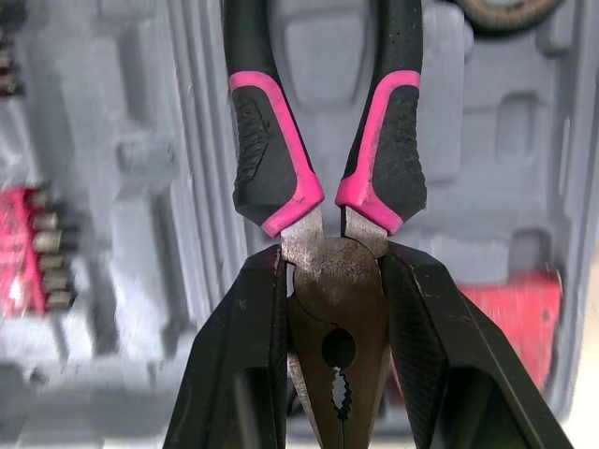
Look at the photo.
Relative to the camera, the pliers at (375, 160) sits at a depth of 9 cm.
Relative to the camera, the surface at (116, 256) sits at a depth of 14 cm.
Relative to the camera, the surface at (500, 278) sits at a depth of 14 cm.
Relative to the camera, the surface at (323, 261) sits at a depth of 9 cm.
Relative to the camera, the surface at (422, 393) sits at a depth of 7 cm.
